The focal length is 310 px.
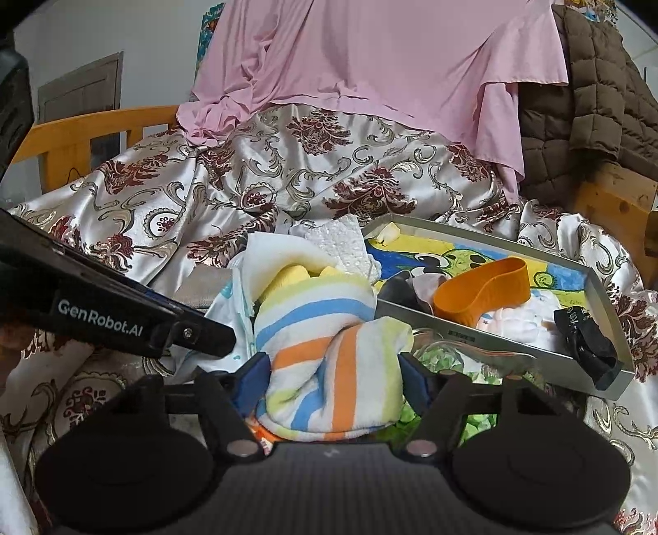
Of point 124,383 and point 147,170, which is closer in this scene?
point 124,383

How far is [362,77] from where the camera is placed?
81.1cm

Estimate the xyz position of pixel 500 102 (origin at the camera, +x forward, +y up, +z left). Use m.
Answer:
(0.588, 0.467, -0.426)

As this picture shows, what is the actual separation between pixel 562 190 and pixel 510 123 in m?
0.214

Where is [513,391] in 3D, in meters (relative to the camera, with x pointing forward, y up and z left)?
(0.076, -0.032, -0.054)

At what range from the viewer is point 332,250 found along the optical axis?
0.271m

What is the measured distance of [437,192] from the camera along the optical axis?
557 millimetres

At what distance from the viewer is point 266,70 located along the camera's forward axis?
2.737 feet

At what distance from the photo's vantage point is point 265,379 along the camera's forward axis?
127 mm

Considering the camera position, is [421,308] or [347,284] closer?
[347,284]

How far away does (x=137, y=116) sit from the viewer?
55.8 centimetres

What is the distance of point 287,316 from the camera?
0.161 m

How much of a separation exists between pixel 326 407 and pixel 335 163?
554 mm

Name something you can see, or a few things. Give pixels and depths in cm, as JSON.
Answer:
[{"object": "striped towel", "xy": [329, 354], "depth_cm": 15.3}]

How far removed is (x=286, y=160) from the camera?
22.35 inches

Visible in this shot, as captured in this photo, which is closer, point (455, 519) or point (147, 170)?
point (455, 519)

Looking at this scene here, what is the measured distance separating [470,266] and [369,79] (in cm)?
76.7

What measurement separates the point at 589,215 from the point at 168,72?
1594mm
